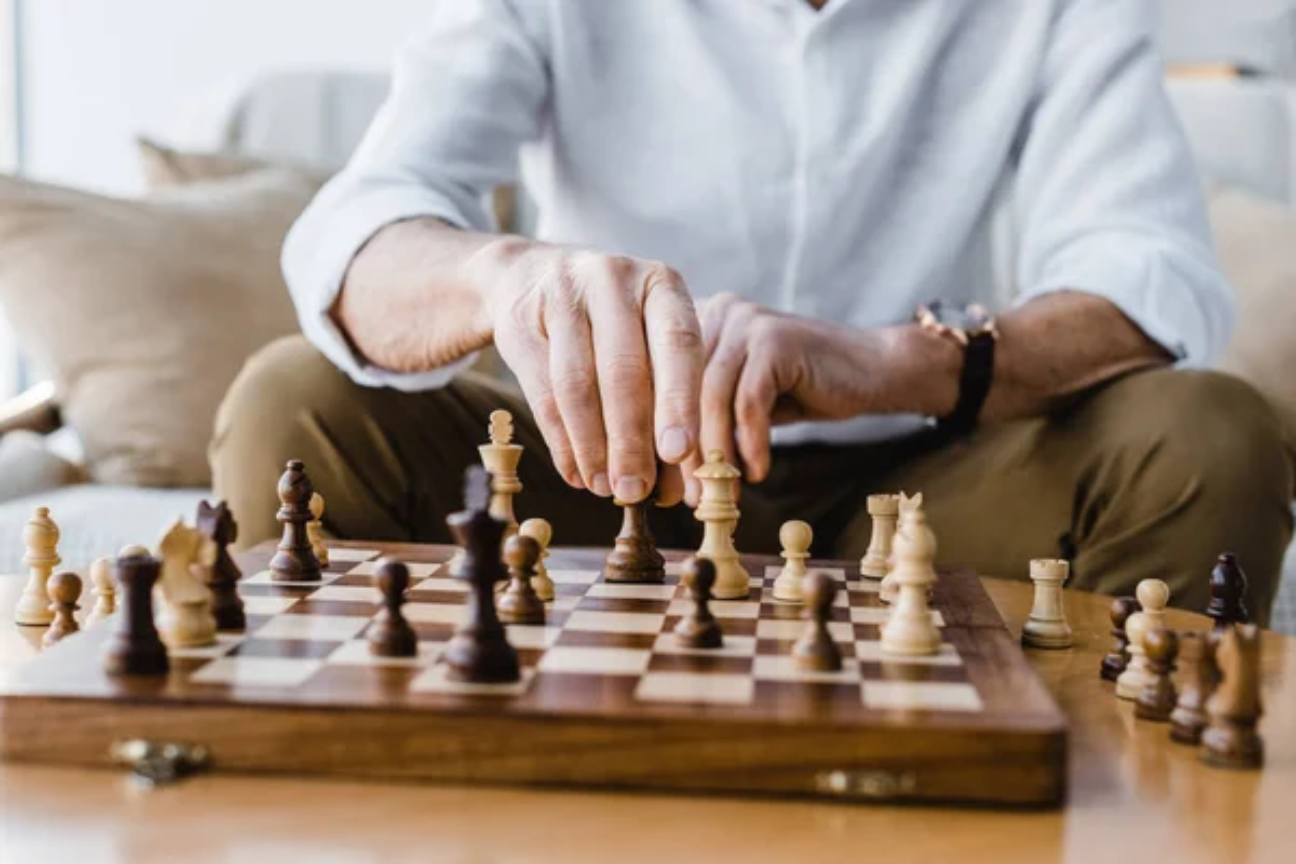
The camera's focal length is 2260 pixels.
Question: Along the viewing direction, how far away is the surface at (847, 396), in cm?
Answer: 113.1

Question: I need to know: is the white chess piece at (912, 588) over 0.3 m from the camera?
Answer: Yes.

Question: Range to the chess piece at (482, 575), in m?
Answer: 0.756

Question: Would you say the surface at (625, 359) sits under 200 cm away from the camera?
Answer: Yes.

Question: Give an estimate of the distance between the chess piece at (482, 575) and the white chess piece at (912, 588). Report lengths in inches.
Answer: 5.9

